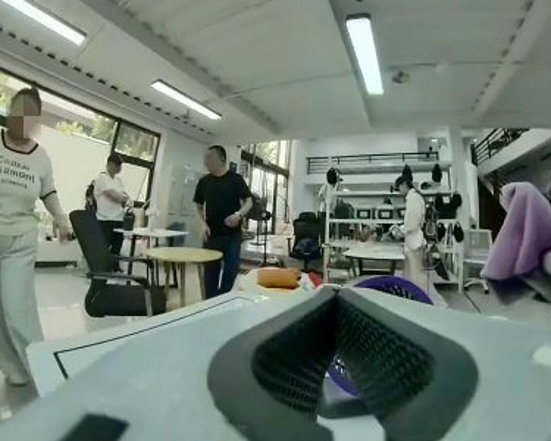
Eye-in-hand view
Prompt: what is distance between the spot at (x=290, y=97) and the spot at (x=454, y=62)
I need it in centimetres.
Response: 242.9 centimetres.

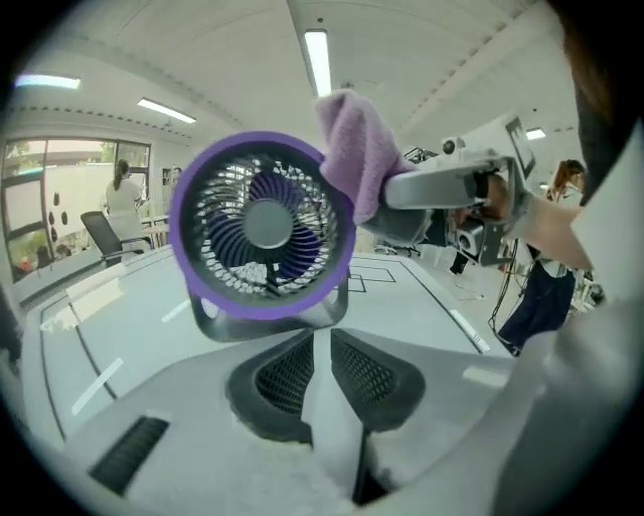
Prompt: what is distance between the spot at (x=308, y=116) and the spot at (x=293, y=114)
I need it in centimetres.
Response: 32.6 centimetres.

